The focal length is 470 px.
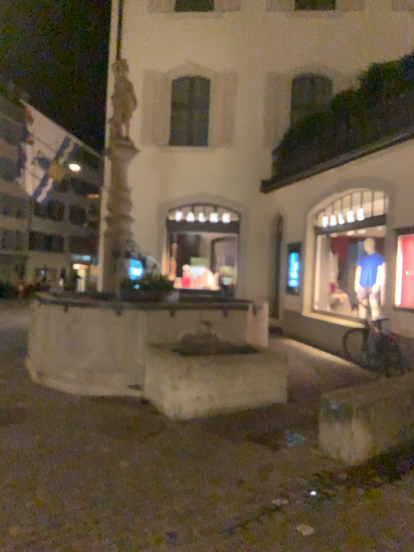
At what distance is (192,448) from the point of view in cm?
400

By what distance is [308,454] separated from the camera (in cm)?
389

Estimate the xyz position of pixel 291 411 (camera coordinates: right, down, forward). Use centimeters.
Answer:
(89, 149, 490)

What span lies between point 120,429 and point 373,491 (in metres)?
2.22

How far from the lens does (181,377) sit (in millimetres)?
4797

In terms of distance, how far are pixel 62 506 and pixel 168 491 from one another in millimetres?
702

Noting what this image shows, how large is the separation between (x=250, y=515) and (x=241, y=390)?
2.05 m

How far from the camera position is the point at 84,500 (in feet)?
10.2

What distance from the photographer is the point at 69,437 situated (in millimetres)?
4102

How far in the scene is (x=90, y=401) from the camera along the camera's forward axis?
493 centimetres

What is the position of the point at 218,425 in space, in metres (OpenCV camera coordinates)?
(0.11, 1.51, 4.55)

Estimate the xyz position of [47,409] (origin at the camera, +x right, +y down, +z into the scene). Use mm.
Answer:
(-1586, 1396, 4664)

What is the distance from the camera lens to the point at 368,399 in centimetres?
394

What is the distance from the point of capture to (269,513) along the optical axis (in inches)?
117

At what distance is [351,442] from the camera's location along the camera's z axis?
3.76m
